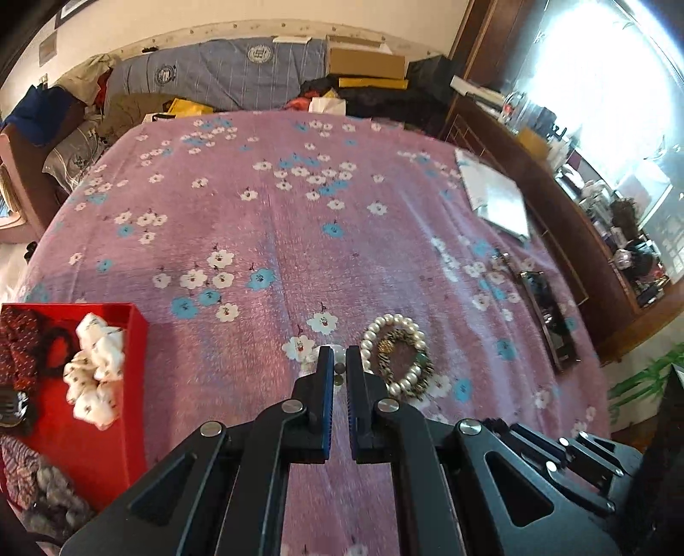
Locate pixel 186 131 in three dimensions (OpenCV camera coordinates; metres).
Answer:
(-0.292, -0.292, 0.371)

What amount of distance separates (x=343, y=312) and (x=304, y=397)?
15.6cm

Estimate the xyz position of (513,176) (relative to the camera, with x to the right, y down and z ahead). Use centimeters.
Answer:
(50.1, -31.6, 59.4)

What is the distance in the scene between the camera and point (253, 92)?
3.411 feet

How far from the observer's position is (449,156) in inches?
18.74

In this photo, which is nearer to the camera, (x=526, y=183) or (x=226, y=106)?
(x=526, y=183)

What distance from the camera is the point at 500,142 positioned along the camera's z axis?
2.039 feet

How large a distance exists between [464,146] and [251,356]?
1055 mm

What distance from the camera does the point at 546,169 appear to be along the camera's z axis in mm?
470

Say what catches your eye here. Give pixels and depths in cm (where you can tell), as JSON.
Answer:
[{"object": "wooden shelf", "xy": [577, 222]}, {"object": "pink floral bedspread", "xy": [299, 222], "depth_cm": 28.8}, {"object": "pearl bracelet", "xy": [395, 355]}, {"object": "red box", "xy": [98, 406]}, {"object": "white floral scrunchie", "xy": [96, 372]}]

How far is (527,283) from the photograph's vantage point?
1.008 ft

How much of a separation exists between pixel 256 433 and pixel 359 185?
0.34 metres

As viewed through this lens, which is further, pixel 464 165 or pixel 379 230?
pixel 464 165

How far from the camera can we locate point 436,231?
12.93 inches

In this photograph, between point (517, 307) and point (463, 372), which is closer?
point (463, 372)

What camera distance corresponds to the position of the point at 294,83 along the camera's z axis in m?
1.04

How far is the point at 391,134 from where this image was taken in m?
0.46

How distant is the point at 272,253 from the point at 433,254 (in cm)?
18.6
